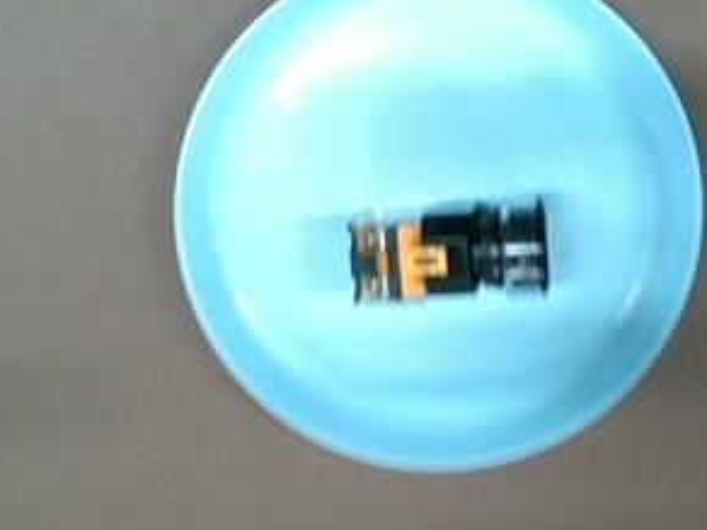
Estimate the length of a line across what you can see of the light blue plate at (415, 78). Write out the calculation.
Real span ≈ 18.4 cm
Opposite edges: (175, 209), (700, 209)
Apparent span = 700 − 175 = 525 px
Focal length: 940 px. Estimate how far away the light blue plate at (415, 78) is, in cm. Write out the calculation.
Distance from the camera = focal length × real span ÷ apparent span = 940 × 18.4 ÷ 525 = 32.9 cm
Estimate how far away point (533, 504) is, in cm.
37.5
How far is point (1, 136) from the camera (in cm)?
34.2
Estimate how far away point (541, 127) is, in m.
0.338
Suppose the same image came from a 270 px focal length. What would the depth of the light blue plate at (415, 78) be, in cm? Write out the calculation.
Distance from the camera = focal length × real span ÷ apparent span = 270 × 18.4 ÷ 525 = 9.5 cm
